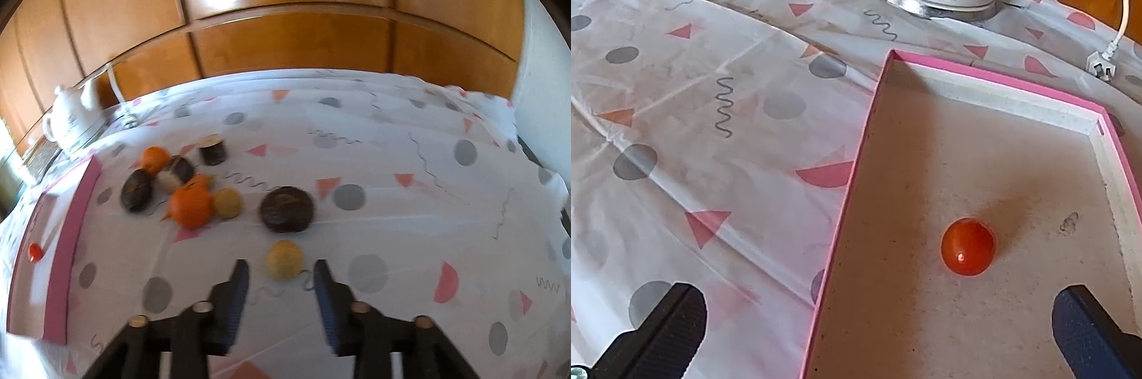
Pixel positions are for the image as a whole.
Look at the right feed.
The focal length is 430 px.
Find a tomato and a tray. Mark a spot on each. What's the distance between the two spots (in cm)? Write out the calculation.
Tomato: at (968, 246), depth ~ 20.8 cm
Tray: at (1130, 195), depth ~ 25.7 cm
Offset in the image plane ~ 12.9 cm
Depth offset = 25.7 - 20.8 = 4.9 cm
Total distance = sqrt(offset in the image plane**2 + depth offset**2) = sqrt(12.9**2 + 4.9**2) = 13.8 cm
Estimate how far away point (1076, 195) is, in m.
0.279
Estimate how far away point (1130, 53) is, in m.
0.457
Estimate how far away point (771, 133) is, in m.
0.277
